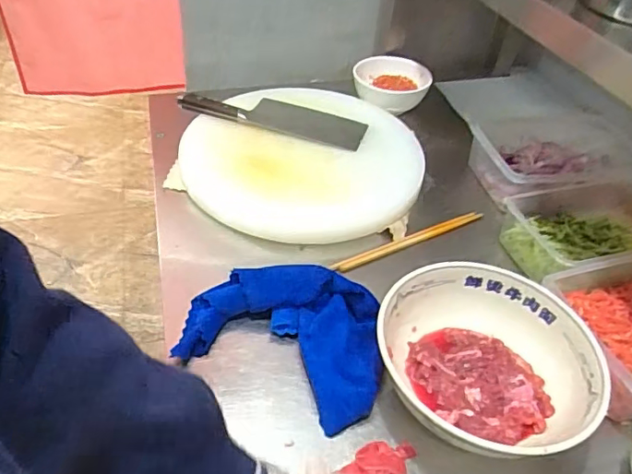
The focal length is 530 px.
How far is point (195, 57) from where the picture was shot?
984 millimetres

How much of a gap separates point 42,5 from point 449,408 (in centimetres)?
104.2

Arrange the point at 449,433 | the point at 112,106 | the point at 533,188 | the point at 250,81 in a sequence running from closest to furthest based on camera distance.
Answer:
the point at 449,433, the point at 533,188, the point at 250,81, the point at 112,106

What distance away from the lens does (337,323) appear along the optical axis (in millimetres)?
586

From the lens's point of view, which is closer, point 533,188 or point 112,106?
point 533,188

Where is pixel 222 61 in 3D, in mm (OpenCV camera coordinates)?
(-179, -338, 1002)

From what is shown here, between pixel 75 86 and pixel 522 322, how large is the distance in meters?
1.001

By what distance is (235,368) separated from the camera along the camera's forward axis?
0.579m

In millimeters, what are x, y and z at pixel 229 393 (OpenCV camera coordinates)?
(-90, 161, 556)

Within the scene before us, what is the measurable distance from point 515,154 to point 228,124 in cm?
46.0

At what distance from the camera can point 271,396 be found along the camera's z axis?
0.557 m

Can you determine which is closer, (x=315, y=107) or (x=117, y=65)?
(x=315, y=107)

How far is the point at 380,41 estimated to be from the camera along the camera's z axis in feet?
3.375

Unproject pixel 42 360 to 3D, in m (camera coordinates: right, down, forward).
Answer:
(-0.161, 0.073, 0.308)

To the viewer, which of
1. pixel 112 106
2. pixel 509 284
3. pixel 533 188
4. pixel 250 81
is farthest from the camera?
pixel 112 106

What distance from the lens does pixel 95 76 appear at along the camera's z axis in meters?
1.110

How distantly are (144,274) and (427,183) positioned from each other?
48.02 inches

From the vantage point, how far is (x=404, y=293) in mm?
572

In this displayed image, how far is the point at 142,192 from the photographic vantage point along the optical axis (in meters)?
2.036

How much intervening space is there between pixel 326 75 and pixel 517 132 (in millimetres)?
390

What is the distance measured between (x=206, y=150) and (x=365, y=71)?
1.159 ft

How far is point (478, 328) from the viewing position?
1.967 feet

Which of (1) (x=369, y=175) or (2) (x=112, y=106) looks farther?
(2) (x=112, y=106)
